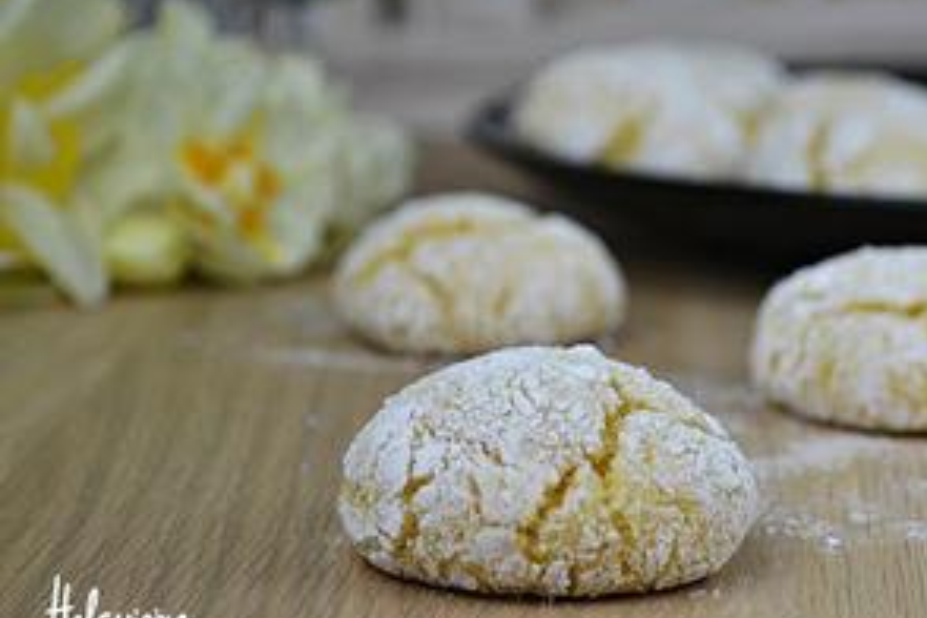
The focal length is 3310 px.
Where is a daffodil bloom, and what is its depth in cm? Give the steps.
Pixel: (228, 146)
Edge pixels: (162, 4), (291, 272)
Apparent span = √((291 - 162)² + (272 - 4)²) = 297 px
Actual span ≈ 4.9 cm
Distance from the camera = focal length · actual span / apparent span = 3310 · 4.9 / 297 = 54.6 cm
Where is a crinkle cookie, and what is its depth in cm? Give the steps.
Pixel: (547, 480)
Edge pixels: (345, 471), (755, 487)
Apparent span = √((755 - 345)² + (487 - 471)²) = 410 px
Actual span ≈ 4.8 cm
Distance from the camera = focal length · actual span / apparent span = 3310 · 4.8 / 410 = 38.8 cm
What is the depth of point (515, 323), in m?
0.485
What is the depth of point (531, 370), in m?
0.394
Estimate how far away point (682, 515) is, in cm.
38.2
